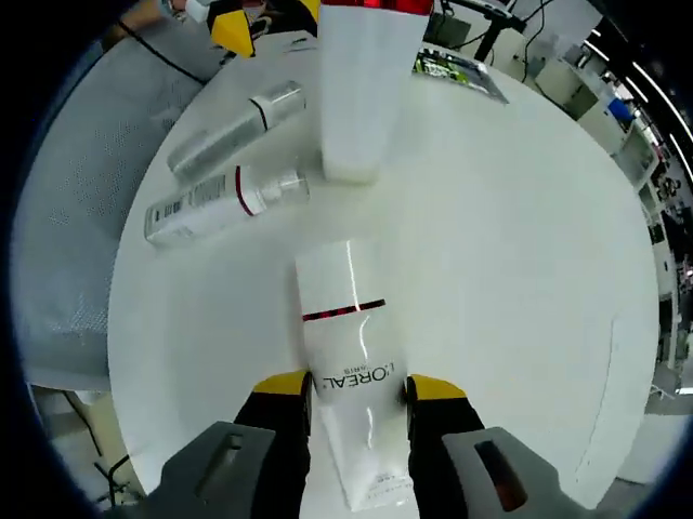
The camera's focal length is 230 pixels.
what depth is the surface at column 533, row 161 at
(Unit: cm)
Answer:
18.0 cm.
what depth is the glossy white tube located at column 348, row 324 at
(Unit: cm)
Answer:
9.5 cm.
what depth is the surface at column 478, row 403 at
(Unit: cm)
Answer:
12.5 cm.
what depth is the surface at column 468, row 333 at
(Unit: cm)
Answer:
13.4 cm.
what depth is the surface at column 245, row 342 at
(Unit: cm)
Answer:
12.0 cm.
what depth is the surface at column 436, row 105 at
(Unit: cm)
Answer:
17.8 cm.
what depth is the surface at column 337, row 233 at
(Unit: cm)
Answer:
13.9 cm.
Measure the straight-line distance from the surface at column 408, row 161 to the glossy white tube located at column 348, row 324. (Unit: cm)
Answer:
12.8 cm.
